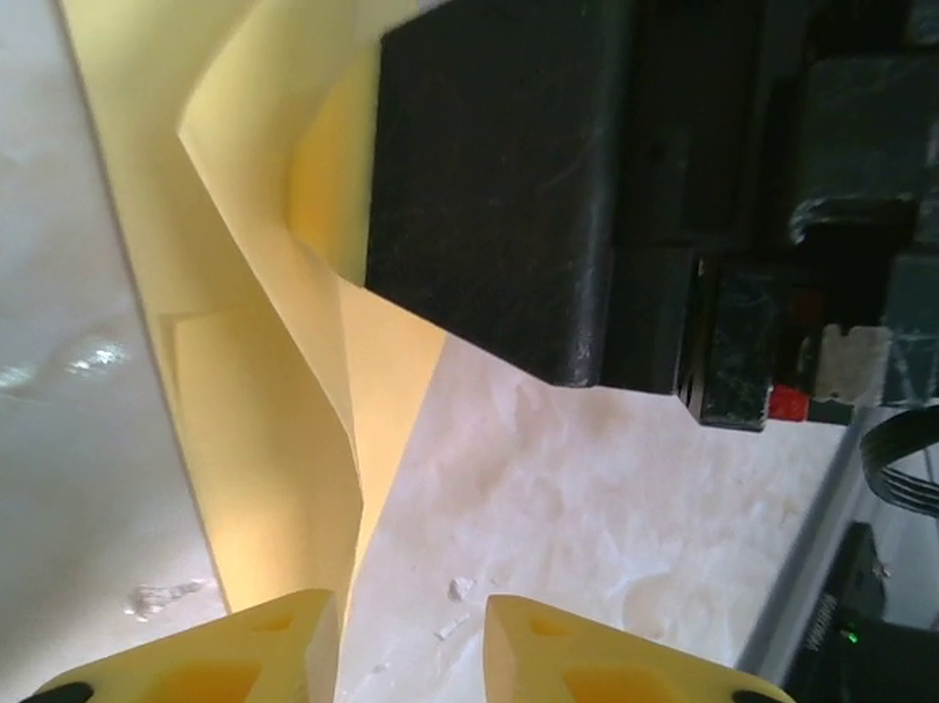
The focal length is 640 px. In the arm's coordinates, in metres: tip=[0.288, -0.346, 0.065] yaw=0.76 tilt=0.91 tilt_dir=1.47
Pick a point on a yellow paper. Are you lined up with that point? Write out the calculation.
Yellow paper: at (233, 101)
Where the gripper would land if it went straight down: (240, 572)
Offset right in the picture: about -0.007 m
Offset up in the picture: about 0.096 m
Picture right, in the arm's axes = (cos(yaw), sin(yaw)) = (cos(0.76), sin(0.76)) = (0.725, 0.689)
Picture up, in the arm's axes = (-sin(yaw), cos(yaw)) = (-0.689, 0.725)
Move = offset right * picture right + offset up * picture up = -0.007 * (0.725, 0.689) + 0.096 * (-0.689, 0.725) = (-0.071, 0.065) m
Target = tip + move = (0.288, -0.346) + (-0.071, 0.065) = (0.217, -0.281) m
Length of the move = sqrt((-0.071)^2 + 0.065^2) = 0.096 m
Lined up (within 0.02 m)? 0.096 >= 0.02, so no
